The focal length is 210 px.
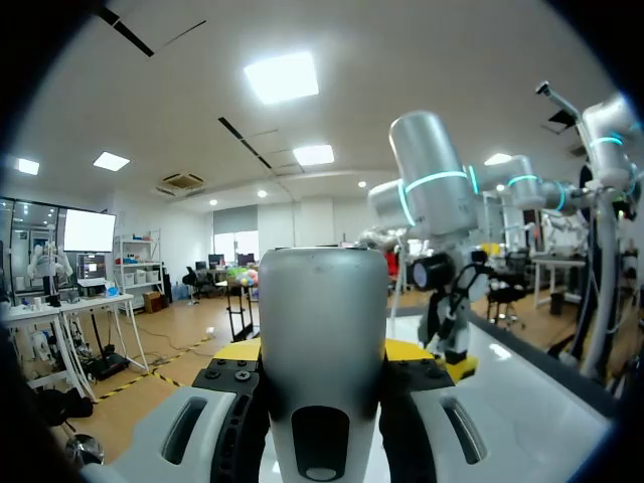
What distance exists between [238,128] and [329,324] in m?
2.848

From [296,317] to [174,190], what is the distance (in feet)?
16.719

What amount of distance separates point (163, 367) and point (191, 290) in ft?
11.598

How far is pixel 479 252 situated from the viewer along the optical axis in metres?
0.219

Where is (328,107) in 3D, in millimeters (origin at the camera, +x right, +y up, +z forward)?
(16, 1617, 2046)

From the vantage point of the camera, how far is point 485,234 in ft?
12.868

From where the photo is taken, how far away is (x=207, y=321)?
2909 millimetres

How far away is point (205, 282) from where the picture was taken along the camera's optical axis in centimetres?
477.6

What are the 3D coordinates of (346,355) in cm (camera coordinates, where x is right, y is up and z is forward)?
(0.7, -3.8, 6.9)

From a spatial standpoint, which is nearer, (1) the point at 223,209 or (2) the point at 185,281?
(2) the point at 185,281

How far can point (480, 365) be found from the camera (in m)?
0.306

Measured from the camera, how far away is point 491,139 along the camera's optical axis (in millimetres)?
2321

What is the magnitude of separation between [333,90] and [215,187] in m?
3.475

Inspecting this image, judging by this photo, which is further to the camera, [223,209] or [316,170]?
[223,209]

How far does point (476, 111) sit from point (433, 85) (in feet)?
2.670

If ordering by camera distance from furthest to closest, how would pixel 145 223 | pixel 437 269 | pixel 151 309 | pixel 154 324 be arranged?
pixel 145 223 > pixel 151 309 > pixel 154 324 > pixel 437 269

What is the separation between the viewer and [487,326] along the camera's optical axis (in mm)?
483

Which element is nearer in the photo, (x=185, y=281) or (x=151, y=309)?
(x=151, y=309)

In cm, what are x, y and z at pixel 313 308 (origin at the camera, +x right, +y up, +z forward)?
(-0.5, -2.0, 6.8)

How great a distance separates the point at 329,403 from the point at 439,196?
25.6 centimetres

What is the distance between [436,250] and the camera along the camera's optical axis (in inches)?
10.58

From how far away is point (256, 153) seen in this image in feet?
9.775

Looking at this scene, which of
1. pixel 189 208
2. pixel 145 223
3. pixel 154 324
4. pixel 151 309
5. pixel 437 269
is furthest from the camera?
pixel 189 208
